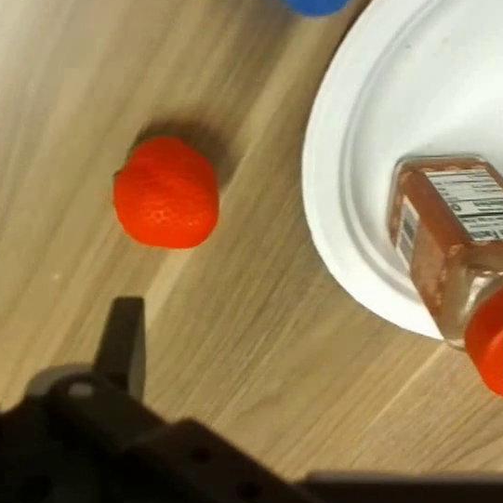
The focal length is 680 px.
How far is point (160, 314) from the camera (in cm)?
34.9
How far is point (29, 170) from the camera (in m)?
0.30
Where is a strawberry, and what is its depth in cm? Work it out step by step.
Position in the image: (165, 191)
Endpoints: (165, 136), (165, 248)
Span in pixels = 248 - 136 = 112 px
Real span ≈ 4.5 cm
Depth = focal length · real span / span in pixels = 680 · 4.5 / 112 = 27.3 cm
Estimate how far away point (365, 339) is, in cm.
36.9
